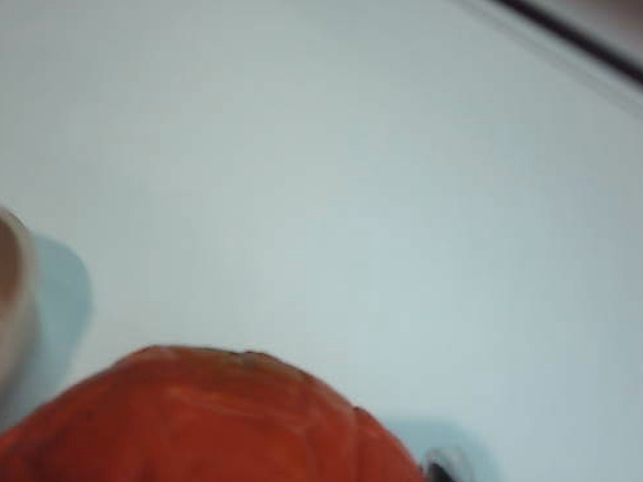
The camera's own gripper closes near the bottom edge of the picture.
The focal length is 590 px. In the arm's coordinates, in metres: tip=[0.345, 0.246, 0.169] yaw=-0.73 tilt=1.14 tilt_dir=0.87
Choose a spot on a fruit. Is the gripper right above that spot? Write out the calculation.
Fruit: at (188, 459)
Where the gripper would land: (216, 477)
Error right in the image ≈ 0.002 m
Error up in the image ≈ -0.005 m (measured parallel to the ground, though from here the point appears above the landing spot)
Image right, in the arm's axes = (cos(yaw), sin(yaw)) = (cos(-0.73), sin(-0.73)) = (0.745, -0.667)
Image up, in the arm's axes = (-sin(yaw), cos(yaw)) = (0.667, 0.745)
Move = error right × image right + error up × image up = 0.002 × (0.745, -0.667) + (-0.005) × (0.667, 0.745) = (-0.002, -0.005) m
Target = tip + move = (0.345, 0.246) + (-0.002, -0.005) = (0.343, 0.241) m
Length of the move = √((-0.002)² + (-0.005)²) = 0.005 m
Lined up (within 0.02 m)? 0.005 < 0.02, so yes
